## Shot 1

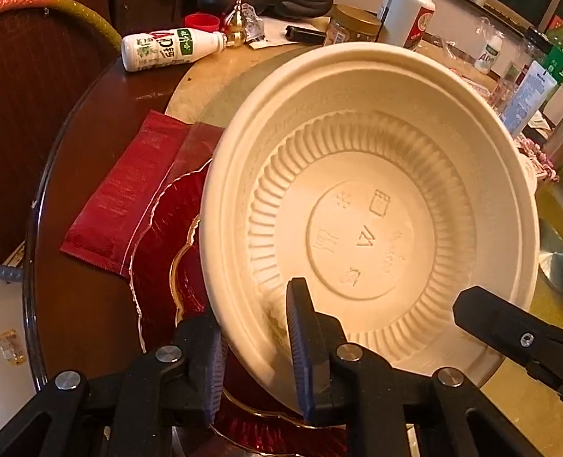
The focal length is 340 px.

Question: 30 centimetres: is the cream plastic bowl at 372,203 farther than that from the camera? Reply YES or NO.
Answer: NO

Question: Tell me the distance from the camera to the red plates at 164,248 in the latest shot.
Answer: Its depth is about 18.0 centimetres.

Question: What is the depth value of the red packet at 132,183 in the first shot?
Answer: Close to 26.5 centimetres.

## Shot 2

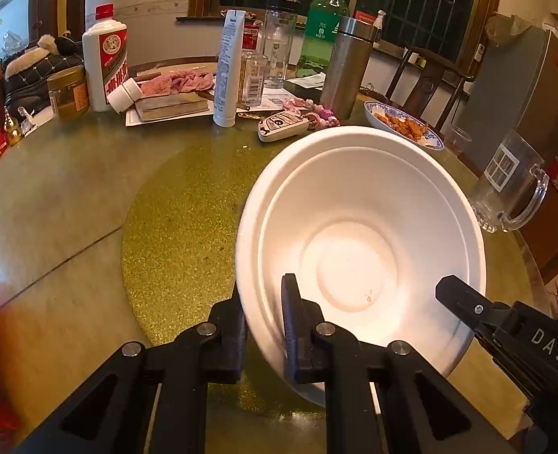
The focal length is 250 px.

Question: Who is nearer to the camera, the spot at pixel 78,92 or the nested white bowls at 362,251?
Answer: the nested white bowls at 362,251

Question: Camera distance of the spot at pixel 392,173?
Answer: That's 14.7 centimetres.

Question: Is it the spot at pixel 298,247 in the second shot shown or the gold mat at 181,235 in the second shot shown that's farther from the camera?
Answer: The gold mat at 181,235 in the second shot shown is further away.

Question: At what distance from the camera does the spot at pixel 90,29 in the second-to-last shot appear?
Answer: Approximately 82.8 centimetres.

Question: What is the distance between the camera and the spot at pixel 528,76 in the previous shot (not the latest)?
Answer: I'd estimate 35.9 centimetres.

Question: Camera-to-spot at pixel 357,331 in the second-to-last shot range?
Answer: About 14.2 centimetres.

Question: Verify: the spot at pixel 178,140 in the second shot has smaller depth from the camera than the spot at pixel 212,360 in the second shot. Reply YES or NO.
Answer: NO

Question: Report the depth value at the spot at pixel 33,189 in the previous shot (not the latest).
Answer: Depth: 93.5 centimetres.

